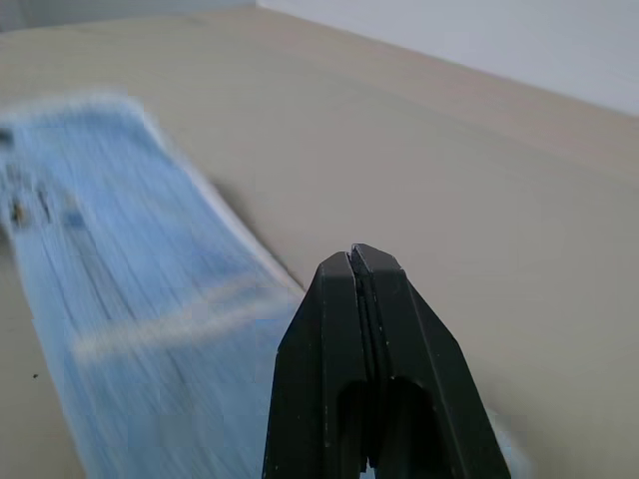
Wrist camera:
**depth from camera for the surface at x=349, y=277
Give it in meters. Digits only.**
0.076

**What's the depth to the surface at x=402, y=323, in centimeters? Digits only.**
6.6

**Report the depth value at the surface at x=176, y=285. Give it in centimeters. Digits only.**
16.5

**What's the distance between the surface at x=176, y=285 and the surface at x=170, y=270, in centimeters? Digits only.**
1.0

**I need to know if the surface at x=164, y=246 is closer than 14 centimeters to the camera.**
No.

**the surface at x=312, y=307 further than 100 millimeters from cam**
No.

